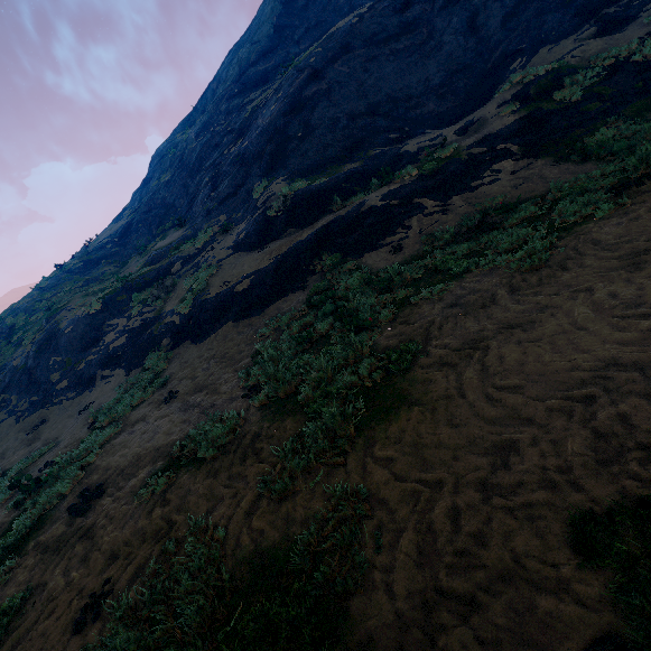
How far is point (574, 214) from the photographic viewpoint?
6612 millimetres

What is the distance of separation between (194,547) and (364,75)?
2077cm

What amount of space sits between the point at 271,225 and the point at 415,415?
12.2 metres

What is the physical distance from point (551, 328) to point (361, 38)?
824 inches

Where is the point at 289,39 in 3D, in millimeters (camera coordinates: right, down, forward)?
(-2909, -22809, 29015)

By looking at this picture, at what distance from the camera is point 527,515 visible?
7.69 feet

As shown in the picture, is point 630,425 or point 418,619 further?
point 630,425

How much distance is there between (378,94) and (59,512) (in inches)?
769

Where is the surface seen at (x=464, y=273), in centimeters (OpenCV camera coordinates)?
(255, -94, 667)

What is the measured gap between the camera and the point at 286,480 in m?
3.66

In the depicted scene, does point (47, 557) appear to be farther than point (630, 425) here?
Yes

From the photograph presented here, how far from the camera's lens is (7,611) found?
4.04m

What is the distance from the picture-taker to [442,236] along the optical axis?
8.55m

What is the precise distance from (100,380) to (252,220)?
349 inches

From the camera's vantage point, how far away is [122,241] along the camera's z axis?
91.8 ft

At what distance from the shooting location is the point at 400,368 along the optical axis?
471cm

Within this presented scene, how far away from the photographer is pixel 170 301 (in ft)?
49.3

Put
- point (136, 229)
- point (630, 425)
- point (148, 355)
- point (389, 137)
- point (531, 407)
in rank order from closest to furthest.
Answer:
point (630, 425), point (531, 407), point (148, 355), point (389, 137), point (136, 229)

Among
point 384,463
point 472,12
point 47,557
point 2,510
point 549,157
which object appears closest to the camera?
point 384,463

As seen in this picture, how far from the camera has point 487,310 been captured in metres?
5.03

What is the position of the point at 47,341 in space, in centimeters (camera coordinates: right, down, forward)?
(-1385, 79, 1754)

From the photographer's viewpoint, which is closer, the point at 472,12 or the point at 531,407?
the point at 531,407

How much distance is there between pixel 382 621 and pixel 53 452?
37.9 feet
